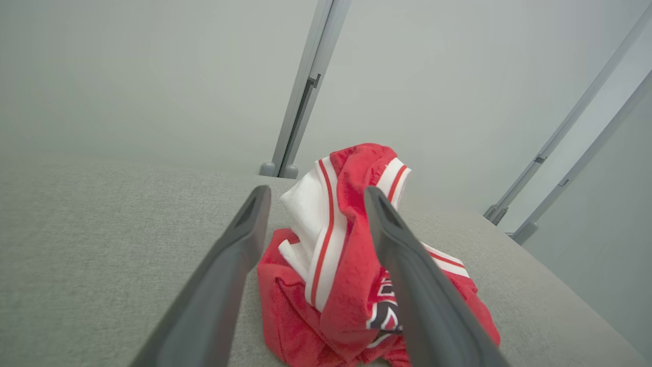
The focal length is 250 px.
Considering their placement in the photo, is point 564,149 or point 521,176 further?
point 521,176

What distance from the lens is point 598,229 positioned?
0.866 meters

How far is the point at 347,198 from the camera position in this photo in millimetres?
188

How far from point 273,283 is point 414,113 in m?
0.684

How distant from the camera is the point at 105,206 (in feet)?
0.789

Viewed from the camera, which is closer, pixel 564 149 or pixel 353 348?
pixel 353 348

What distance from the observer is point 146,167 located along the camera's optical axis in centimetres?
32.2

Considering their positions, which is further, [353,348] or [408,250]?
[353,348]

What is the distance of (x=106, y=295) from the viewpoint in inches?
6.78

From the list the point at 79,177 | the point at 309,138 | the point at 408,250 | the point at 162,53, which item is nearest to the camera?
the point at 408,250

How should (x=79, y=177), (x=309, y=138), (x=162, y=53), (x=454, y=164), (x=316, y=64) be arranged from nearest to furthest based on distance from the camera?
(x=79, y=177) < (x=162, y=53) < (x=316, y=64) < (x=309, y=138) < (x=454, y=164)

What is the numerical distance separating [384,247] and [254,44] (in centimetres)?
56.0

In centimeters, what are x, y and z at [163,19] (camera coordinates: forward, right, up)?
(45.2, -30.0, 29.6)

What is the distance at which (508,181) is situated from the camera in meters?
1.071

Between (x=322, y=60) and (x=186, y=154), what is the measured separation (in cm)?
39.5

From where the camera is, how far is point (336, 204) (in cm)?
19.0

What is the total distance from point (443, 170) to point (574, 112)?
0.556 m

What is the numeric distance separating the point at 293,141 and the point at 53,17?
1.675ft

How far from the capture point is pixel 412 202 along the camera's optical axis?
49.8cm

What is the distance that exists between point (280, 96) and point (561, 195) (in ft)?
3.848

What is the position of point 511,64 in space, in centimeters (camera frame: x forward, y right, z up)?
(73.6, 56.5, 34.5)

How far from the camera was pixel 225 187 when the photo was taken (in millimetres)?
338

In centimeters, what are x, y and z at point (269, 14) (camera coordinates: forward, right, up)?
(49.9, -11.1, 33.1)
